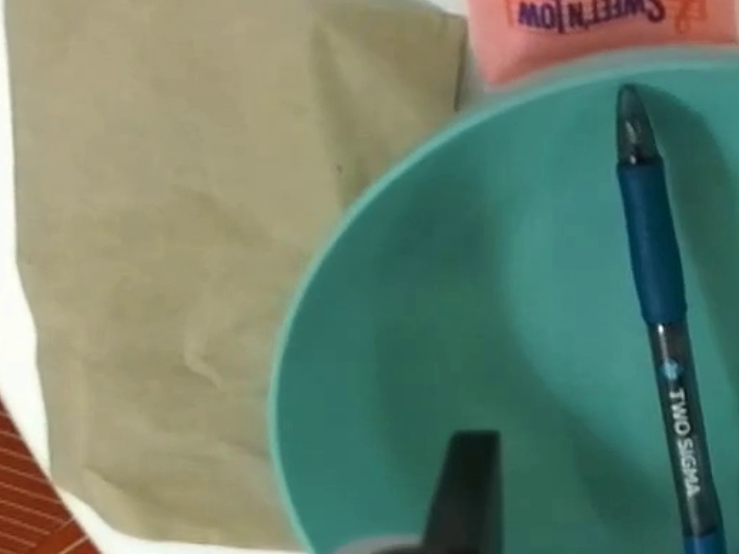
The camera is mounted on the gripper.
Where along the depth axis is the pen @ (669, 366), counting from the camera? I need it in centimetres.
It's 25.1 cm away.

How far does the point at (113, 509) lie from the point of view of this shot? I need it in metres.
About 0.316 m from the camera.

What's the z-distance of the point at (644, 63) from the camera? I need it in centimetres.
That's 17.9 cm.

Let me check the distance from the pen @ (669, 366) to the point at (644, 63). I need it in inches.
The distance is about 3.8 in.

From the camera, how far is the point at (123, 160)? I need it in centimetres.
Maybe 27.5 cm.

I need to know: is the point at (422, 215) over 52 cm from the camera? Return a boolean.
False

